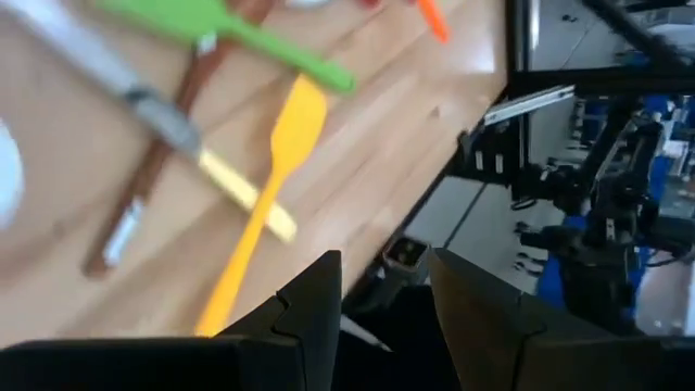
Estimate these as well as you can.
- Relative to my fingertips, how far to the side is the green spoon at (185, 17) (cm)?
- left: 10.1 centimetres
- How much further along its pointing direction must the tool tip go to reach the level of the green spoon at (185, 17) (cm)?
- approximately 11.8 centimetres
